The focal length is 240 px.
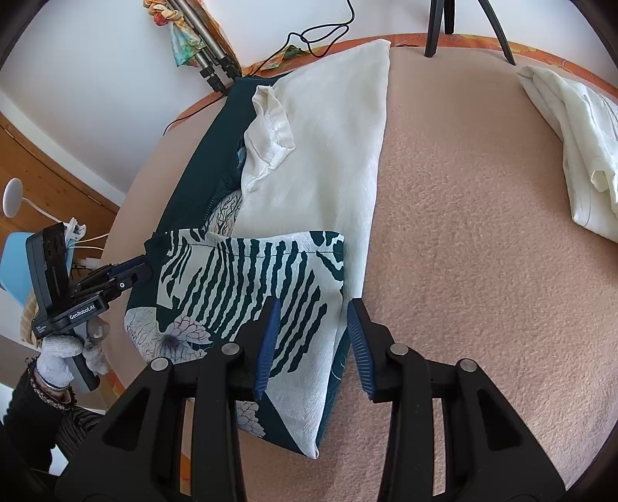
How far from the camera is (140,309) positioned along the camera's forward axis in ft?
0.641

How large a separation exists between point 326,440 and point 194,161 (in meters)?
0.338

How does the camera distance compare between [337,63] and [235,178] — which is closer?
[235,178]

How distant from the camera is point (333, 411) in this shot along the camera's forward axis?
11.1cm

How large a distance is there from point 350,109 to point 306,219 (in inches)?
4.90

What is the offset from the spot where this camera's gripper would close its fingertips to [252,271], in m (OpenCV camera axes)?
(-0.040, -0.019, 0.025)

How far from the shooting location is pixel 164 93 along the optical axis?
1.560ft

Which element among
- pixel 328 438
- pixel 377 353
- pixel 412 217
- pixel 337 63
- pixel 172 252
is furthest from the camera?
pixel 337 63

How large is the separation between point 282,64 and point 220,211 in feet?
1.057

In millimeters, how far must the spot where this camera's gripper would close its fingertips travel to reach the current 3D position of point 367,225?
60

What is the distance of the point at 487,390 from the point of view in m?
0.049

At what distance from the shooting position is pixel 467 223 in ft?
0.403

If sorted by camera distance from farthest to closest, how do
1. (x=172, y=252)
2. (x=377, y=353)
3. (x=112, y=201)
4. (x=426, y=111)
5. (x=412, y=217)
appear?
(x=112, y=201)
(x=172, y=252)
(x=426, y=111)
(x=412, y=217)
(x=377, y=353)

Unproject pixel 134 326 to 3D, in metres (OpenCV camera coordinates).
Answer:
(-0.177, 0.082, 0.182)

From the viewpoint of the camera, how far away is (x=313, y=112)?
0.715 feet

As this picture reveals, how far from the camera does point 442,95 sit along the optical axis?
16.9cm

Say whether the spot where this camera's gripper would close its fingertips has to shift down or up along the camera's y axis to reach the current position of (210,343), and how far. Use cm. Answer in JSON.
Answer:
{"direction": "down", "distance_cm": 3.3}

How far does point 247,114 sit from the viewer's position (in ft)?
0.928

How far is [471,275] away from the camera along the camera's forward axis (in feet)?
0.366

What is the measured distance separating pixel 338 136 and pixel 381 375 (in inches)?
7.18

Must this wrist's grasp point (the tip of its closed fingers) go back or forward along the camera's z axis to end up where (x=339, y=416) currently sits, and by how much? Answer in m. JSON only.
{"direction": "back", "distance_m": 0.020}

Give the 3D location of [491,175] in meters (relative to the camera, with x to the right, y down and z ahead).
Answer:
(0.125, -0.048, 0.125)

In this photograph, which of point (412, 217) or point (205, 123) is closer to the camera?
point (412, 217)

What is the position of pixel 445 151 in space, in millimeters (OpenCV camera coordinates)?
(99, -69, 147)

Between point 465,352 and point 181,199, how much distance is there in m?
0.309

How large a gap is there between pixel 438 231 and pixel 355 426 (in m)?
0.123
